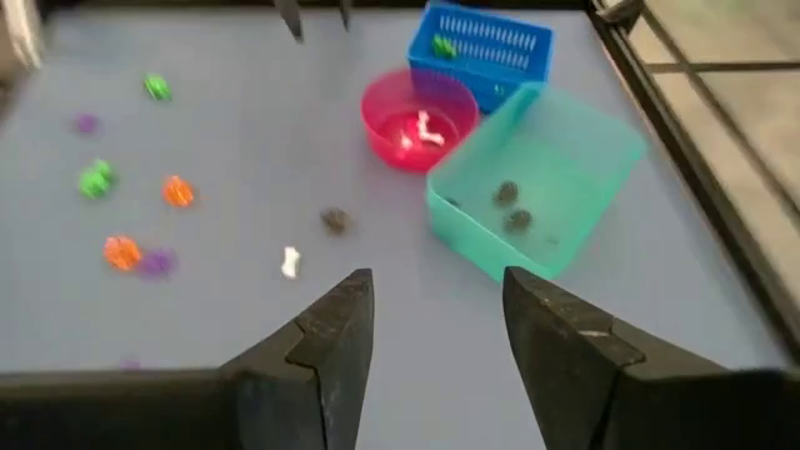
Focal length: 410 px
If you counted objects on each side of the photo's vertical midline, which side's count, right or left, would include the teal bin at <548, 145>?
right
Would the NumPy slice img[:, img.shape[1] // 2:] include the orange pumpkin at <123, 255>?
no
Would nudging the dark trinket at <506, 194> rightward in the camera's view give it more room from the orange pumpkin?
yes
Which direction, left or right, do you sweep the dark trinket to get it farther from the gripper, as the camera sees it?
right
